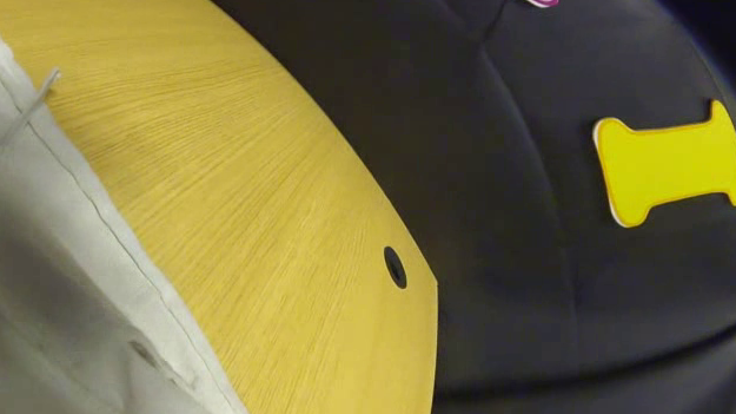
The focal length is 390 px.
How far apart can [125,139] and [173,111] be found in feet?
0.208

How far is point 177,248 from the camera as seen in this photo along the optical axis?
170 mm

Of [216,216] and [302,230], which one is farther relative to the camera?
[302,230]

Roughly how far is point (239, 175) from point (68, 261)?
0.537ft

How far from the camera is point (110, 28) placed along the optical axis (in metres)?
0.219

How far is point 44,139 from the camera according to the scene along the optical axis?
115 mm

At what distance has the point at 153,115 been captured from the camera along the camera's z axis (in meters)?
0.207

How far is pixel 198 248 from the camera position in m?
0.185

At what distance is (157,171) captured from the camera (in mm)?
185

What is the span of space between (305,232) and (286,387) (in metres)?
0.144

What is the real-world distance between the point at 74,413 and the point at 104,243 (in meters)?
0.077

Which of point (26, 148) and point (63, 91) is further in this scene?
point (63, 91)

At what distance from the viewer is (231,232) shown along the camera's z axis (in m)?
0.217

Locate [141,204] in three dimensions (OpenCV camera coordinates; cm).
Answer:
(-11.0, -0.5, 16.3)

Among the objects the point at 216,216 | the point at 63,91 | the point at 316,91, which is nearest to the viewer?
the point at 63,91

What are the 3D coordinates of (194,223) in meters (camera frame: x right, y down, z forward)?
(-0.094, 0.009, 0.191)

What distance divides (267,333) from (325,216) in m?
0.167

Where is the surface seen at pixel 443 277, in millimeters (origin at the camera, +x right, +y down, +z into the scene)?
(134, 128, 636)

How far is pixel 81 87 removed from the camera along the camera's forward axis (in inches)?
6.34

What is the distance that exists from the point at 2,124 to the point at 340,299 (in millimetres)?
271

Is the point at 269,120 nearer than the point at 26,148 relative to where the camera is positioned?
No

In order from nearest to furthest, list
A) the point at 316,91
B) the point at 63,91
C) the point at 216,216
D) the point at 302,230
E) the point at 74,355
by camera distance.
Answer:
1. the point at 74,355
2. the point at 63,91
3. the point at 216,216
4. the point at 302,230
5. the point at 316,91

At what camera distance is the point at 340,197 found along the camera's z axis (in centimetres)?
40.9
